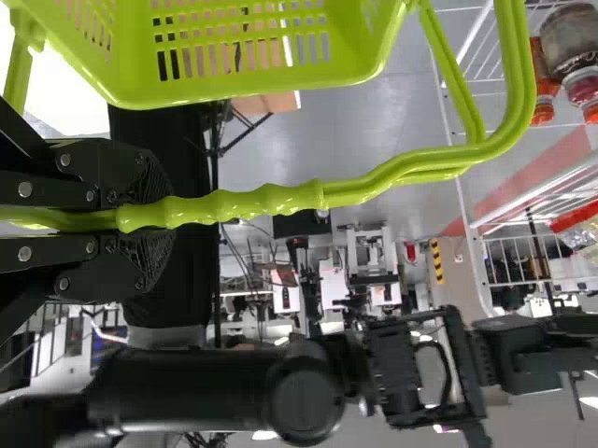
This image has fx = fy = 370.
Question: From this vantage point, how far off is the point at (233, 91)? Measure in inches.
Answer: 13.5 in or so.

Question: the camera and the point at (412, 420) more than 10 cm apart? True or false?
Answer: True.

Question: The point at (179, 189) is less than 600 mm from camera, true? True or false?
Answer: False.

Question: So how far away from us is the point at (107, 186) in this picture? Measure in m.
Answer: Estimated at 0.168 m.

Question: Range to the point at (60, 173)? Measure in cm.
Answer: Approximately 14.6 cm.

